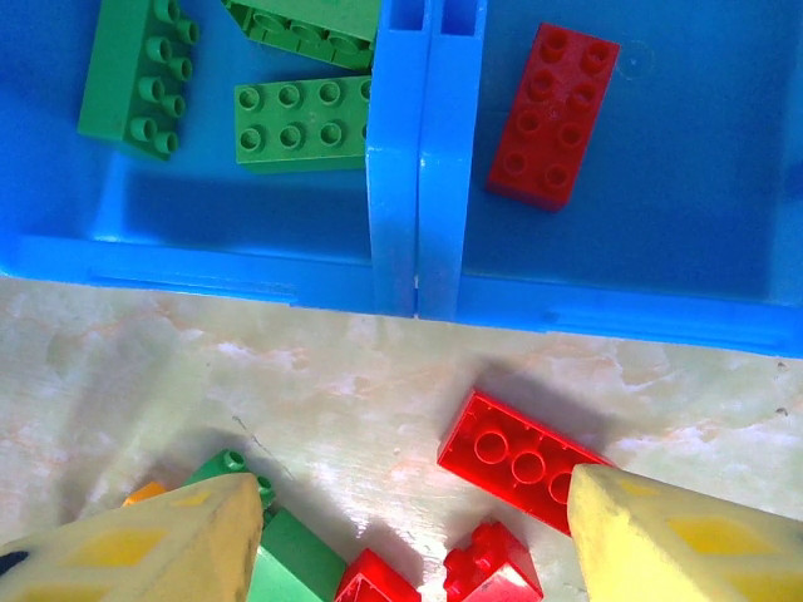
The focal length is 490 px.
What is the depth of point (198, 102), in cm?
21.5
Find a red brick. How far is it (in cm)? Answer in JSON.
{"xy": [522, 457], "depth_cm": 18.9}
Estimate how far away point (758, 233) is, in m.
0.197
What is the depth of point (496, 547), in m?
0.188
